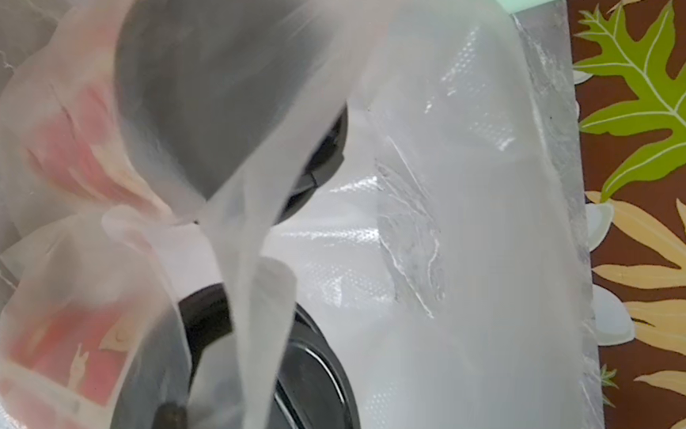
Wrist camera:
please estimate depth for pixel [441, 376]
Answer:
0.543 m
If I'm looking through this camera, how far away is pixel [680, 28]?
Answer:
0.762 m
At what distance from the camera does pixel [510, 119] appear?
Answer:
0.659 m
Checking: how far is pixel [552, 356] from my camera right now?
Answer:
0.688 m
How far is pixel [645, 357] from me, looking through this camera?
Answer:
0.792 m
Estimate the distance between the camera and pixel [672, 47].
Answer:
0.769 m
